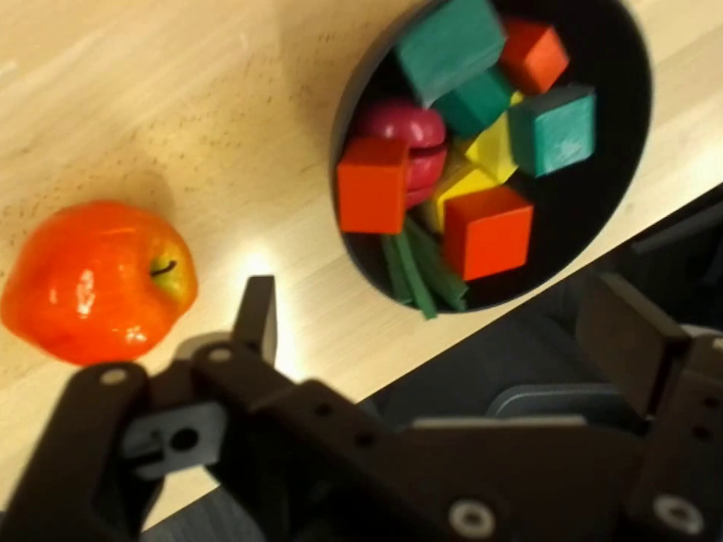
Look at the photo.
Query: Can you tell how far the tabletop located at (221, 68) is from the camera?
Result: Its depth is about 26.6 cm.
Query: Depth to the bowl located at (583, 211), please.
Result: Roughly 31.9 cm.
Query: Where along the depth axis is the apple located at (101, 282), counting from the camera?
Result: About 23.6 cm.
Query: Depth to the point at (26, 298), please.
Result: It's about 23.4 cm away.
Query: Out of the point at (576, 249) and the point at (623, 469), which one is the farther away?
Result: The point at (576, 249) is the farther one.
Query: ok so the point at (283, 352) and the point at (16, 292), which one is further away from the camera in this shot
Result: The point at (283, 352), by depth.
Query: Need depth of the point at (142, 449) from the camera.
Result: 10.4 cm from the camera.
